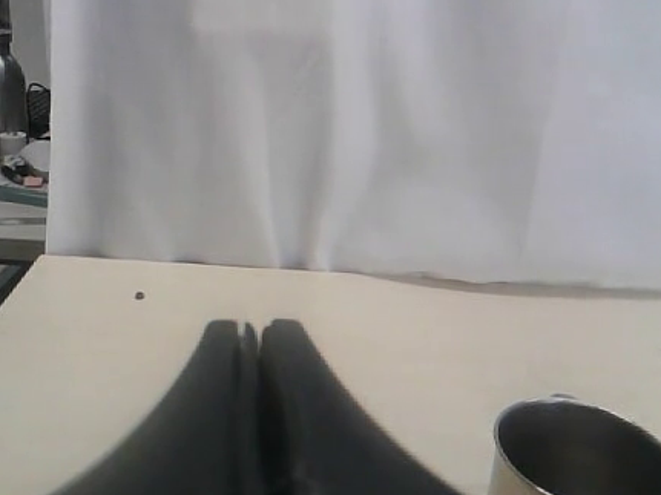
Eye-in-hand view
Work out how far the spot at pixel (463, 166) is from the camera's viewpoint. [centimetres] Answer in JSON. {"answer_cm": 68.1}
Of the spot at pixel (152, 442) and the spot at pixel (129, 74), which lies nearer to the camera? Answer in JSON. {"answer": "spot at pixel (152, 442)"}
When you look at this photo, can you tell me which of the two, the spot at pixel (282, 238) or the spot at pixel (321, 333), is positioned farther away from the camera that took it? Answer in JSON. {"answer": "spot at pixel (282, 238)"}
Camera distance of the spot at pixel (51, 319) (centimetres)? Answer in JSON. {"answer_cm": 60.3}
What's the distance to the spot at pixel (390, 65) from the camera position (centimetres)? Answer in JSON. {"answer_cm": 64.4}
